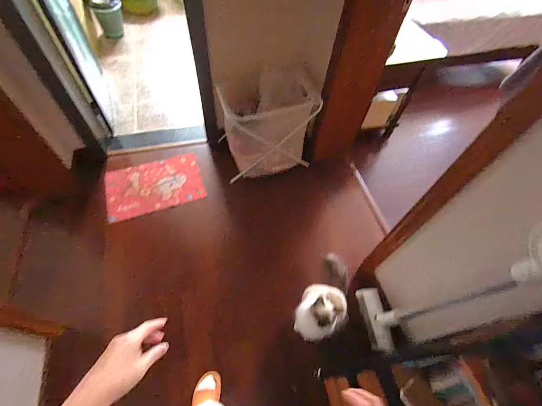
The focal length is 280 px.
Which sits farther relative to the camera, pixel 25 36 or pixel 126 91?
pixel 126 91

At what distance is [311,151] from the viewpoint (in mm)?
1805

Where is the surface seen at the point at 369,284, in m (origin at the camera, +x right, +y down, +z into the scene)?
(0.516, 0.431, 1.481)

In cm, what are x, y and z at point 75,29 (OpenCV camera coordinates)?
(-118.9, -105.7, 170.2)

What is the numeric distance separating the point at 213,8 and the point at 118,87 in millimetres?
1243

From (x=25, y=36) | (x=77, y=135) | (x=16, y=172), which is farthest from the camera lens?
(x=77, y=135)

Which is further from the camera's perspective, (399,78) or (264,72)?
(399,78)

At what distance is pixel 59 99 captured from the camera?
1.470m

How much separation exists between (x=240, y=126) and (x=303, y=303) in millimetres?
945

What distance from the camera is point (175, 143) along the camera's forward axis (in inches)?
77.48

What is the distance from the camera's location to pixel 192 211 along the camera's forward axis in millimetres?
1965

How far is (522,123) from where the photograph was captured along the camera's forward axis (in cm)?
69.2

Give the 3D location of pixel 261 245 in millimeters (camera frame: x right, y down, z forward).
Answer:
(-68, 305, 2003)

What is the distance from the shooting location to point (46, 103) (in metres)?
1.443

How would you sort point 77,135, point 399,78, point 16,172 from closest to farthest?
point 16,172, point 77,135, point 399,78

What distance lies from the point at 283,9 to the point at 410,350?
5.259 feet

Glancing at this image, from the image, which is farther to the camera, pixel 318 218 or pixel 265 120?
pixel 318 218

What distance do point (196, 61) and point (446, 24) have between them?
6.700 ft

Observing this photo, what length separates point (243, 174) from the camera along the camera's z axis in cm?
170.5

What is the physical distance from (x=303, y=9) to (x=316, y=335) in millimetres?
1440

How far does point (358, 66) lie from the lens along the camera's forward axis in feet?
4.685

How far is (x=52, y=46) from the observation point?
1.372 m

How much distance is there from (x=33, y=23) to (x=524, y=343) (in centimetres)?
199.5
